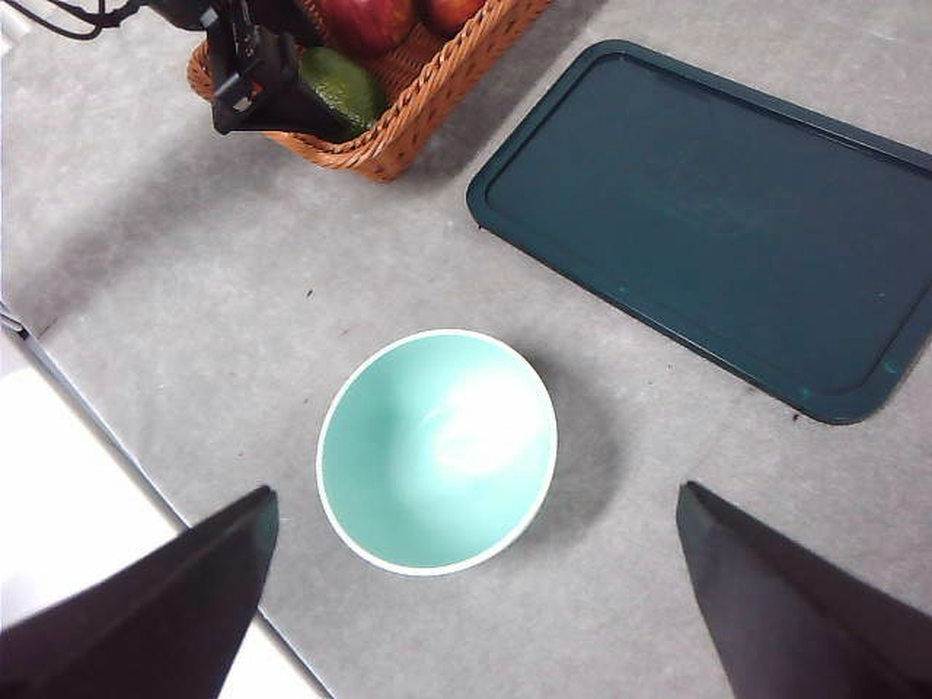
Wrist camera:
Question: In the end effector's frame, what displacement reaches the tray at (714, 219) in meters? A rough figure will do.
Answer: It's 0.14 m to the right, 0.00 m up and 0.28 m forward.

Question: How much reach is still needed along the approach axis to get level with the basket at (409, 118) in meters? A rough figure will do.
Answer: 0.32 m along the approach axis.

Question: What's the approach distance from the fingertips to the bowl at (439, 450) in meters? A rough figure will do.
Answer: Estimated 0.22 m.

